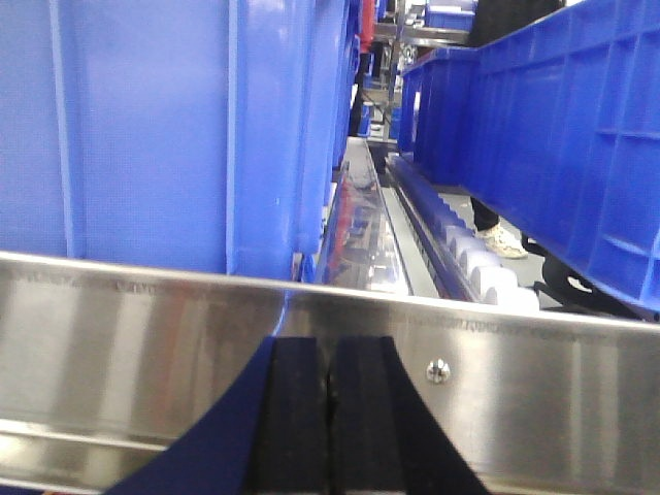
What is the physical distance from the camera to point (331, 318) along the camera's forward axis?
21.9 cm

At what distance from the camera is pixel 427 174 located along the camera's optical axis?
70.5cm

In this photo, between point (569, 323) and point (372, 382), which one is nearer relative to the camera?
point (372, 382)

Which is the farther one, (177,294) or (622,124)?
(622,124)

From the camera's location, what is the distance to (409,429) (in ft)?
0.252

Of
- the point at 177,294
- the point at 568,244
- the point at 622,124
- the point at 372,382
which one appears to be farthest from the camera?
the point at 568,244

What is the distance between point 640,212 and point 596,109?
0.063 meters

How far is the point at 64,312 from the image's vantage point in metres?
0.199

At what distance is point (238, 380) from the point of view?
0.090 meters

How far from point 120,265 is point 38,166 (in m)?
0.056

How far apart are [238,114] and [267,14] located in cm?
3.9

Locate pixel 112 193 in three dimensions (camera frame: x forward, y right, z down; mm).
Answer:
(209, -84, -12)

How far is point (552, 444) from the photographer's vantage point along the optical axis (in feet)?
0.679

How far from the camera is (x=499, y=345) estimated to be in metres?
0.205

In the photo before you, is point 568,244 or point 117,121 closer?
point 117,121

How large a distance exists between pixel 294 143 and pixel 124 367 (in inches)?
4.82

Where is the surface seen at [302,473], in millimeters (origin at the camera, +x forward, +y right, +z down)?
(70, -2, 34)

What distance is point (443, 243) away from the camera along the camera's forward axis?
0.530m

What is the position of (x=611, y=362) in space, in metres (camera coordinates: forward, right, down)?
(0.212, 0.120, 0.057)

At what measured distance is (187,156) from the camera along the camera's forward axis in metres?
0.203

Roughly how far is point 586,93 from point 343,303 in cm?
18.6

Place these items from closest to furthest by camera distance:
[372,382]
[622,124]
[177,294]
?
[372,382], [177,294], [622,124]

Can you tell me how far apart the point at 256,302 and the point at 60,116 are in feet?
0.349
